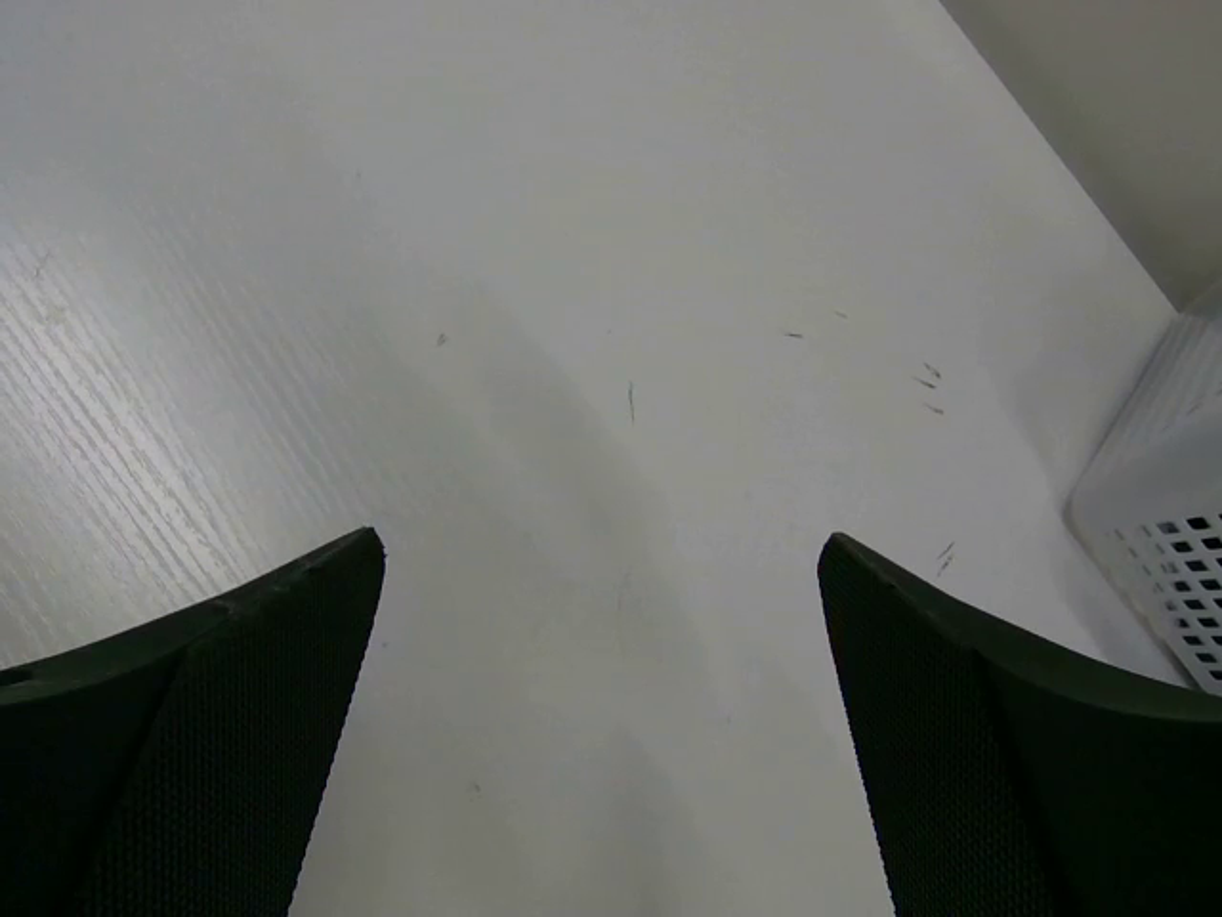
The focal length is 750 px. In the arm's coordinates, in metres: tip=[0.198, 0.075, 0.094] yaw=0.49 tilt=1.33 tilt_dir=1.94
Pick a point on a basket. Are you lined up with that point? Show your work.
Basket: pixel (1169, 554)
Going straight down, the gripper lands at: (479, 626)
Offset right in the picture ≈ 0.302 m
Offset up in the picture ≈ 0.053 m
Picture right, in the arm's axes = (cos(yaw), sin(yaw)) = (cos(0.49), sin(0.49)) = (0.882, 0.471)
Picture up, in the arm's axes = (-sin(yaw), cos(yaw)) = (-0.471, 0.882)
Move = offset right * picture right + offset up * picture up = 0.302 * (0.882, 0.471) + 0.053 * (-0.471, 0.882) = (0.241, 0.189) m
Goal = tip + move = (0.198, 0.075) + (0.241, 0.189) = (0.439, 0.264) m
Distance to move = sqrt(0.241^2 + 0.189^2) = 0.306 m
Lined up (within 0.02 m)? 0.306 >= 0.02, so no
